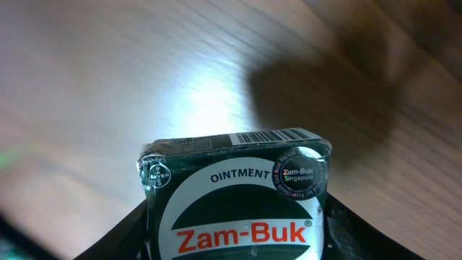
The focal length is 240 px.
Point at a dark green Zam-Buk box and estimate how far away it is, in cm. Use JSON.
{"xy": [234, 185], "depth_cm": 6.4}
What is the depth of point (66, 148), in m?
0.196
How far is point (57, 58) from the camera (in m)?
0.155
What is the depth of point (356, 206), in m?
0.129
